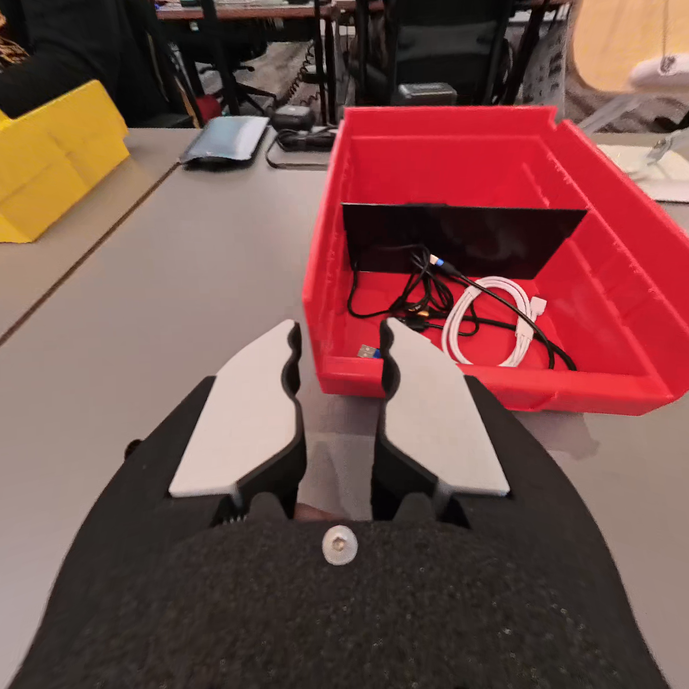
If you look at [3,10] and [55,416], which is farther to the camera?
[3,10]

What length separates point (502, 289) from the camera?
0.278 m

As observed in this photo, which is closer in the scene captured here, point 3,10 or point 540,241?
point 540,241

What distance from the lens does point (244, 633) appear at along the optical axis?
0.132 ft

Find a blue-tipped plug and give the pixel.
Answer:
[369,352]

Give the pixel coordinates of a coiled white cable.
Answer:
[496, 320]

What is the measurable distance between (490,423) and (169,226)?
42.3cm

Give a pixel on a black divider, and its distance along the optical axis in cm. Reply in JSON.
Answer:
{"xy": [458, 238], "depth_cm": 25.5}

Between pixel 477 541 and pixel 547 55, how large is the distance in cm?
261.9

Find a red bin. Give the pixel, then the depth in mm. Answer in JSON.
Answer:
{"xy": [604, 395], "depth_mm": 164}

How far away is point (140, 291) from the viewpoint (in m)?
0.296

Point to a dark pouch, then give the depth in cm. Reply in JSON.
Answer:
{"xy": [227, 141], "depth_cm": 47.2}

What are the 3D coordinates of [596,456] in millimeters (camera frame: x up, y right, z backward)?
(-75, 169, -194)

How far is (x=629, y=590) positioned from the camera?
6.05 inches

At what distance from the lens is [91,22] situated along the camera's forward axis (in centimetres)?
55.9

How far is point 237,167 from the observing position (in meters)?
0.458

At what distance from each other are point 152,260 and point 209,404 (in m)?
0.323

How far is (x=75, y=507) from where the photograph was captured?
0.603 feet

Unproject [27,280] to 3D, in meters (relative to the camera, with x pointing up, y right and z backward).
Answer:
(0.072, -0.357, -0.325)

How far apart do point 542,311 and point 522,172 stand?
165mm

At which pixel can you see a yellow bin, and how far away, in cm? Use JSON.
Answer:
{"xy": [56, 160], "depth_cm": 38.8}

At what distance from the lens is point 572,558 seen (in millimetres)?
51
